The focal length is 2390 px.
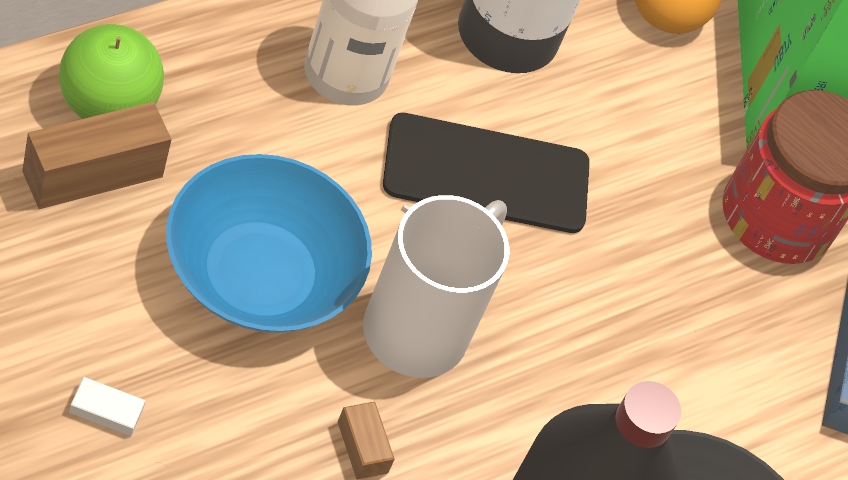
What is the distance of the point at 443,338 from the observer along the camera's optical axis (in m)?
1.514

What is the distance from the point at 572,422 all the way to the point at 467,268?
1.003 ft

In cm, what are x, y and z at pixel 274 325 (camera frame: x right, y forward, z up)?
(-9.6, 153.4, -5.5)

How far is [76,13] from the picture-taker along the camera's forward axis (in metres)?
2.487

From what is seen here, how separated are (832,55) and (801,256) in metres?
0.145

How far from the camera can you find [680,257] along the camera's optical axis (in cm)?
165.3

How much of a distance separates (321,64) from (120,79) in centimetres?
15.1

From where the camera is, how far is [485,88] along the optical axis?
1.695 m

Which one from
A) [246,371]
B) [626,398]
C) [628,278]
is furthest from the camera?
[628,278]

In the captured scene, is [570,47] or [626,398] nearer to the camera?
[626,398]

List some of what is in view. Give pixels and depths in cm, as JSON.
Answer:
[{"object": "mug", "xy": [426, 310], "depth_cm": 148.7}, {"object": "jar", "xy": [793, 180], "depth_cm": 159.9}]

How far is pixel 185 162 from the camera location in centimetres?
160.4

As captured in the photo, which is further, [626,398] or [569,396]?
[569,396]

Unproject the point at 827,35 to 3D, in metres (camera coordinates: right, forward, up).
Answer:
(0.268, 1.588, 0.136)

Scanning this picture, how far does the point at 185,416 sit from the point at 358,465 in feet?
0.371

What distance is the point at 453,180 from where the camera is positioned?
5.365ft

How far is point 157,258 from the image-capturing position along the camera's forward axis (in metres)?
1.559

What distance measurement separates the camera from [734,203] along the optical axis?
1.657m
